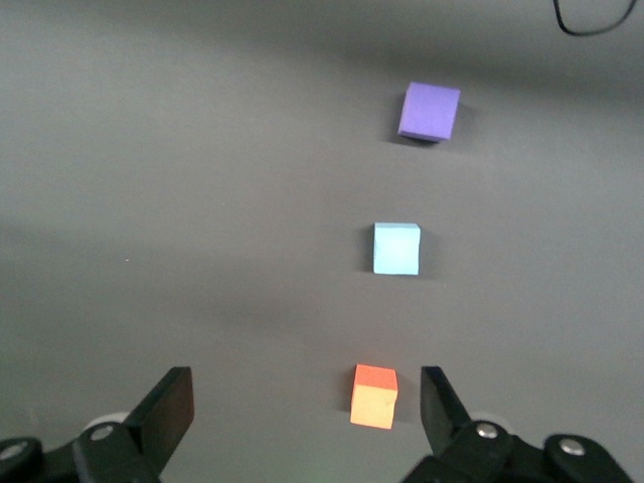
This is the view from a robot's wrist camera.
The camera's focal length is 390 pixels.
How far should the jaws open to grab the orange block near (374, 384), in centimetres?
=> 6.3cm
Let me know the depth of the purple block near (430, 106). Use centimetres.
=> 48.7cm
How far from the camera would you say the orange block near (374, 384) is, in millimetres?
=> 562mm
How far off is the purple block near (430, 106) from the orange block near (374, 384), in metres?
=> 0.389m
